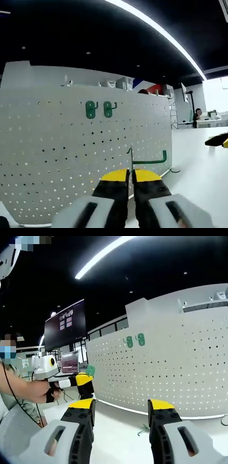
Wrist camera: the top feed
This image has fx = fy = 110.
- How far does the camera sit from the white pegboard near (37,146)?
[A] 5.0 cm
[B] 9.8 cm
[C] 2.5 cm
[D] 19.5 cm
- [D] 19.5 cm
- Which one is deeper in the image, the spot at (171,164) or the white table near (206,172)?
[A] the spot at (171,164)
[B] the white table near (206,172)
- [A] the spot at (171,164)
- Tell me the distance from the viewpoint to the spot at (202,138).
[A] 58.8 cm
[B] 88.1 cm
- [B] 88.1 cm
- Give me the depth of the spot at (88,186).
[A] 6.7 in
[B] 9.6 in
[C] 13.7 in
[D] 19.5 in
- [B] 9.6 in
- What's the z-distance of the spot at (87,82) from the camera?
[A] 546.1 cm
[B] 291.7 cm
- [B] 291.7 cm
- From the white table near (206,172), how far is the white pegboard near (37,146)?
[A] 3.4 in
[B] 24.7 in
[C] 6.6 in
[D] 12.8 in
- [B] 24.7 in
